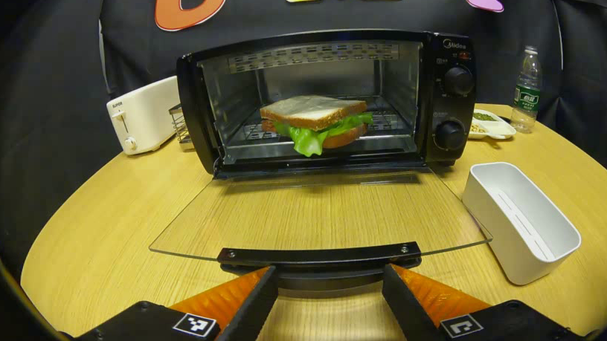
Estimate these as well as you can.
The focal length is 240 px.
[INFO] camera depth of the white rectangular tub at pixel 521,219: 17cm
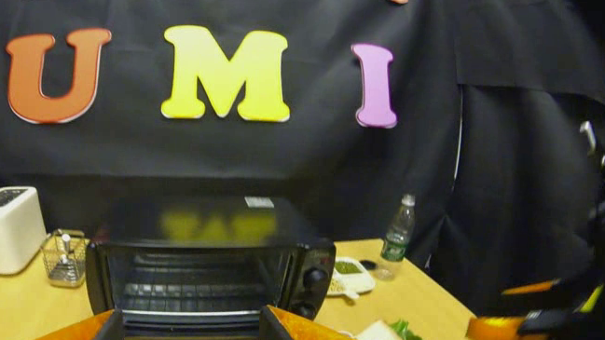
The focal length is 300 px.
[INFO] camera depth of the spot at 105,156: 64cm
